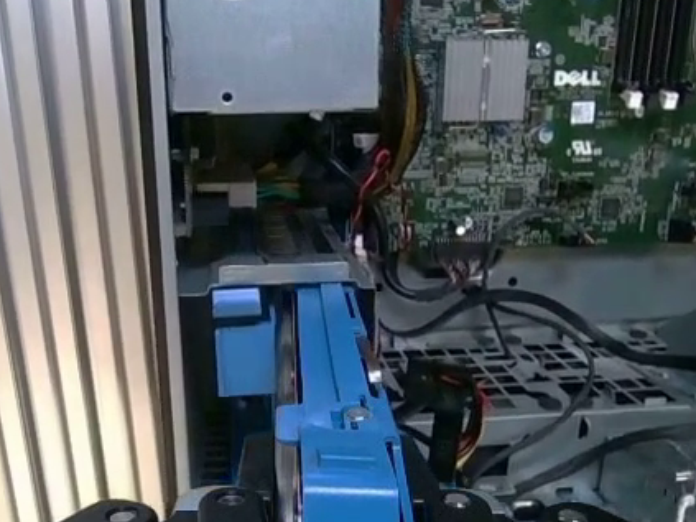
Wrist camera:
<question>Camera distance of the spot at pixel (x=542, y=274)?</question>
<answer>40.4 cm</answer>
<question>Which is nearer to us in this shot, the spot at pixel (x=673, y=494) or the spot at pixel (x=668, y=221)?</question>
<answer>the spot at pixel (x=673, y=494)</answer>
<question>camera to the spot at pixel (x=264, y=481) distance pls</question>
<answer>12.5 cm</answer>
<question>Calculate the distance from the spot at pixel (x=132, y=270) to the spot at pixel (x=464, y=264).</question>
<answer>19.1 cm</answer>
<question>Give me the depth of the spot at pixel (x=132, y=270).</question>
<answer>37.1 cm</answer>
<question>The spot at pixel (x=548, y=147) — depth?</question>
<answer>37.0 cm</answer>
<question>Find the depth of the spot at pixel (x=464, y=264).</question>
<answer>37.4 cm</answer>
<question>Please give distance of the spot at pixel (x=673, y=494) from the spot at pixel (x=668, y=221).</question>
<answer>18.0 cm</answer>
